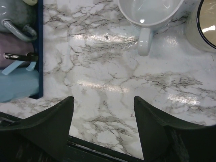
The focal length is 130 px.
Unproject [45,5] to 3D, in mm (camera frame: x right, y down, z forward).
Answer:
(-154, -184, 316)

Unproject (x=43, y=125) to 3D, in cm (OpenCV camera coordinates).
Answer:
(-4.0, 2.7, 8.0)

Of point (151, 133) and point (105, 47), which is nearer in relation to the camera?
point (151, 133)

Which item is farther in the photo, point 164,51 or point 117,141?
point 117,141

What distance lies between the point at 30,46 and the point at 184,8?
1.169 ft

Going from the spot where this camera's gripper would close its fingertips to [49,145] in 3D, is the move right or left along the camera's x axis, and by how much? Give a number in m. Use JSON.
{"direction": "left", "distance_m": 0.034}

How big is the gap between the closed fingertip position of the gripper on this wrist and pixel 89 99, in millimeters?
188

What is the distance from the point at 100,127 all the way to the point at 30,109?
0.23m

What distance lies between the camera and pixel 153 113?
9.2 cm

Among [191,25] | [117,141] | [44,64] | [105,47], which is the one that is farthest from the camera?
[44,64]

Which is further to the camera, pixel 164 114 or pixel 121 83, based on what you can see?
pixel 121 83

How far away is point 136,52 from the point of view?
0.27 m

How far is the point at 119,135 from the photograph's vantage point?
12.81 inches

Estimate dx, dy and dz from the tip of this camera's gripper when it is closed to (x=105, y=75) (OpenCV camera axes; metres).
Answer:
(-0.001, -0.035, 0.154)

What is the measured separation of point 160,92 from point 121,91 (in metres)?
0.08

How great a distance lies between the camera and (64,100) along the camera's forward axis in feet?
0.41

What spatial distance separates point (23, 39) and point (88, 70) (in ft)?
0.52

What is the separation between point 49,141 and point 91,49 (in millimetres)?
242

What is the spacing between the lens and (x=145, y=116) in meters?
0.10

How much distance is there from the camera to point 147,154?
3.84 inches

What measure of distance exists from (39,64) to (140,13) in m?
0.27

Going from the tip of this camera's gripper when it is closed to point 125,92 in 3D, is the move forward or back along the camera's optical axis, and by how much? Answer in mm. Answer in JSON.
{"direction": "forward", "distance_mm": 148}

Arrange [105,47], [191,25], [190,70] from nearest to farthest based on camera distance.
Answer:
[191,25] → [190,70] → [105,47]

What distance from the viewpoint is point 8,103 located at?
1.424ft

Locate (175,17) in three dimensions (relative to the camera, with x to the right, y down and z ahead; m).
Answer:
(0.121, -0.117, 0.237)

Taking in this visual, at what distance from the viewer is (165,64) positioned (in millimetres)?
259

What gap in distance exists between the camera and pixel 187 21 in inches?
8.98
